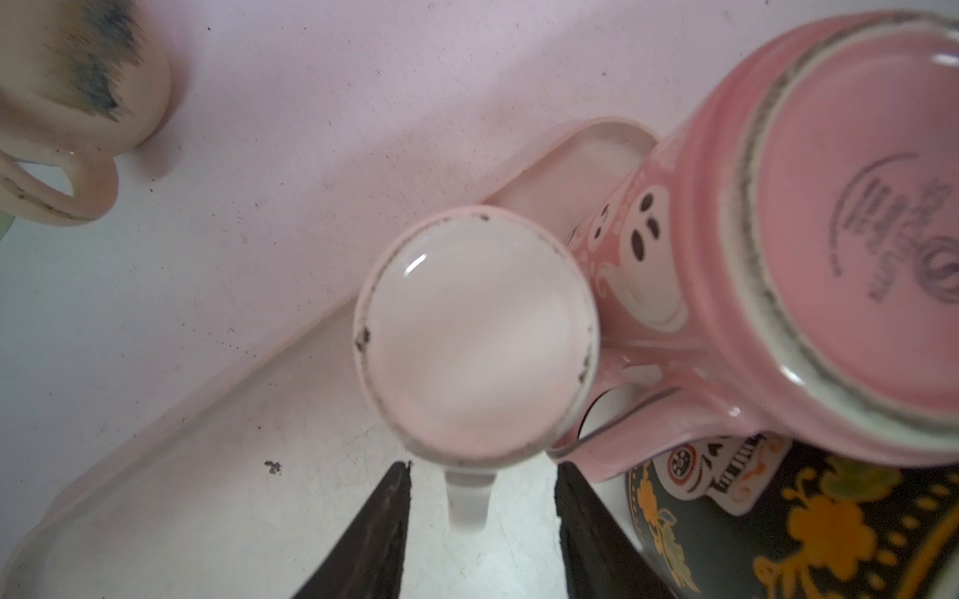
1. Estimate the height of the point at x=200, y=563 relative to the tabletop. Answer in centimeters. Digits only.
0.0
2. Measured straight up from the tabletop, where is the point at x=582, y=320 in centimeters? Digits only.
10.3
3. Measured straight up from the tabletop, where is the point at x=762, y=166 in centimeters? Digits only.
11.8
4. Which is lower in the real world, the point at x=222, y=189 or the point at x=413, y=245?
point at x=222, y=189
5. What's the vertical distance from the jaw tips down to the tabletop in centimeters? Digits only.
7.8
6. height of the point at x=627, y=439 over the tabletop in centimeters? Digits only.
7.5
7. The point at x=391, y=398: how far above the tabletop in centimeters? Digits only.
10.3
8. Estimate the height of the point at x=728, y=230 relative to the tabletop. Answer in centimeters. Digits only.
11.8
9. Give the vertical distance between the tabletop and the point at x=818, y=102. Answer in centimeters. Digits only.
11.7
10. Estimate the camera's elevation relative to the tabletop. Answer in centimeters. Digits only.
17.7
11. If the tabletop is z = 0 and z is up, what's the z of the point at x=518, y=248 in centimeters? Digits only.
10.3
